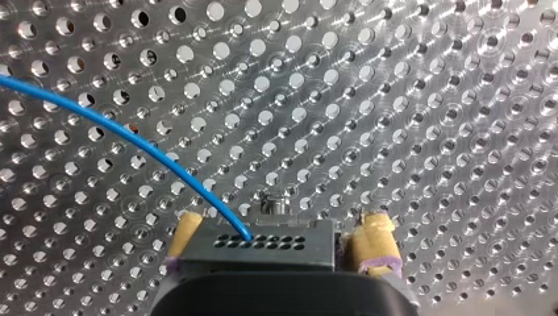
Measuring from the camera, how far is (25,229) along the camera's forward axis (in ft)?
0.90

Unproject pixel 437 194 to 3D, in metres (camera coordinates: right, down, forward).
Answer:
(0.111, 0.018, 0.281)

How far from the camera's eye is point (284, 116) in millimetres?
253

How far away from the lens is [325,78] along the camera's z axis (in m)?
0.24

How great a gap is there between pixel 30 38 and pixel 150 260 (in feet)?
0.53

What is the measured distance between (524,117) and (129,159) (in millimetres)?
259

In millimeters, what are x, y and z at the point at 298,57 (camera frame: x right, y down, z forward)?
(10, -67, 239)

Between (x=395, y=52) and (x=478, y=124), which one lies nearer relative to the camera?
(x=395, y=52)

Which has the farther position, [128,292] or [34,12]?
[128,292]

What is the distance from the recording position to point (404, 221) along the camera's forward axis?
0.947 feet

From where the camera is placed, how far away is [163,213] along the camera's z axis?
27.6 cm

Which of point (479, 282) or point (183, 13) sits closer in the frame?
point (183, 13)

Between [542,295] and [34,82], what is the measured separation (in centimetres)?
40.1

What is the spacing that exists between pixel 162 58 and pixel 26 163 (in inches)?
4.47

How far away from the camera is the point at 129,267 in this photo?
0.954ft

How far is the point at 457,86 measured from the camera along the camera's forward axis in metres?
0.25

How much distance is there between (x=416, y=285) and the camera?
1.027 feet
